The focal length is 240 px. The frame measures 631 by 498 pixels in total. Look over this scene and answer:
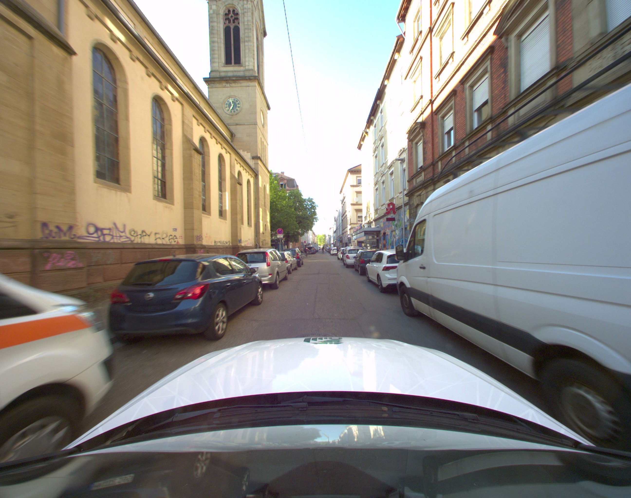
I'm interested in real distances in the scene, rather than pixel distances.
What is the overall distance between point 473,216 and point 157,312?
455cm

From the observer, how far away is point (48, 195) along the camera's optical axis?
210 inches

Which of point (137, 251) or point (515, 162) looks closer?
point (515, 162)

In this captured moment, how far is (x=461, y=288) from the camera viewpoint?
3.11m

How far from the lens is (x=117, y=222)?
7.77 m

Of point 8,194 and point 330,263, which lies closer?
point 8,194

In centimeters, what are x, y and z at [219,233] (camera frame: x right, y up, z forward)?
(-656, 89, 1539)

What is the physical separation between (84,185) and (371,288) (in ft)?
30.8

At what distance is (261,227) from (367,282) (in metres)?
16.6

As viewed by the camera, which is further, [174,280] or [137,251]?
[137,251]

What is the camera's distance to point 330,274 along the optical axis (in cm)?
1311

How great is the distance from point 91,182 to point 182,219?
179 inches

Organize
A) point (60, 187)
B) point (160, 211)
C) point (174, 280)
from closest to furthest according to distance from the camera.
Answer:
point (174, 280) < point (60, 187) < point (160, 211)

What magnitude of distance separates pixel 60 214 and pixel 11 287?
243 inches

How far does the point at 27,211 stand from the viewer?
5020 millimetres

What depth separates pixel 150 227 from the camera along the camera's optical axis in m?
9.19

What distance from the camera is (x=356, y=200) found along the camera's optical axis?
44.9 meters

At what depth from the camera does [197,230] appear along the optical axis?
11748mm

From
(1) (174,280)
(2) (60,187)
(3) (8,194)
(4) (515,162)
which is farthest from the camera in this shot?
(2) (60,187)

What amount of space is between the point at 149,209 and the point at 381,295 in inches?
364

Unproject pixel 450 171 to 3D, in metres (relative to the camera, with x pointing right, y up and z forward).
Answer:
(1.98, 1.14, 3.58)

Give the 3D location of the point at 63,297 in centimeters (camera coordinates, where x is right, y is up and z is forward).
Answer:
(-183, -35, 169)

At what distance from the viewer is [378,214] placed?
23588mm
